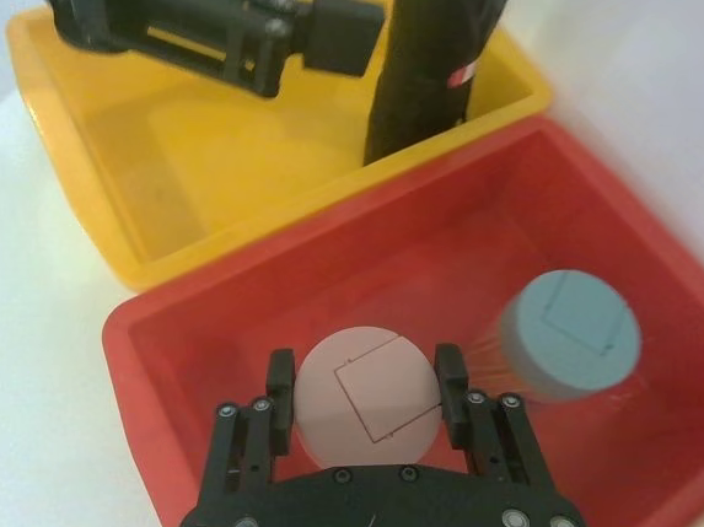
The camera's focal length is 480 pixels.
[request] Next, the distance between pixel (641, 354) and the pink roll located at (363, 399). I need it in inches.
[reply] I get 6.9 in.
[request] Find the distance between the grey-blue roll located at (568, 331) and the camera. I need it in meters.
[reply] About 0.185 m from the camera.
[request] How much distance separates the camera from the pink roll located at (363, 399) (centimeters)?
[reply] Maybe 16.4 cm.
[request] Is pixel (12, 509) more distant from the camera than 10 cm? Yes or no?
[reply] yes
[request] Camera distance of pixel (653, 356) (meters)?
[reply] Roughly 0.249 m.
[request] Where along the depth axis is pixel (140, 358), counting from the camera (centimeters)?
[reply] 18.3 cm, roughly.
